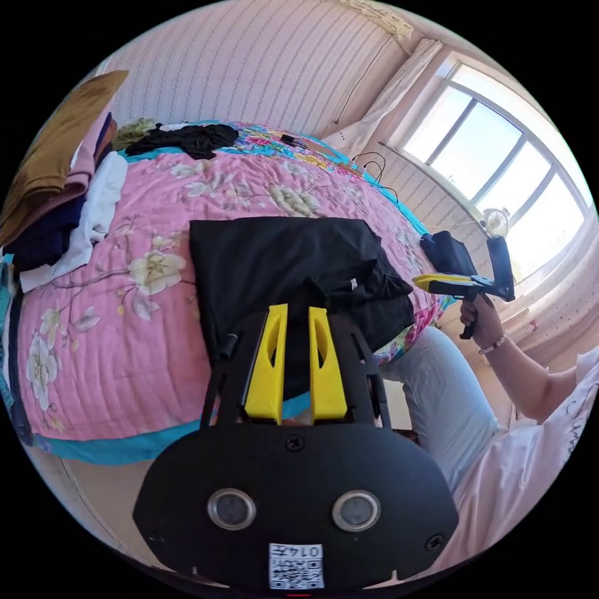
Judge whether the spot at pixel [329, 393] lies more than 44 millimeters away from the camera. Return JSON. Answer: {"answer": true}
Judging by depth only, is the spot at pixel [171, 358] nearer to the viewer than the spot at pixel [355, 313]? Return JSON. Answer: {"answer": true}
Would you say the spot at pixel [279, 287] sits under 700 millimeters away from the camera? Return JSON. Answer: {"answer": true}
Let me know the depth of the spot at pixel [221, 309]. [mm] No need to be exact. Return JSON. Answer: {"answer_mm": 250}
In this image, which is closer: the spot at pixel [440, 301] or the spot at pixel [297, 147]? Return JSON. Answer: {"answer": "spot at pixel [440, 301]"}
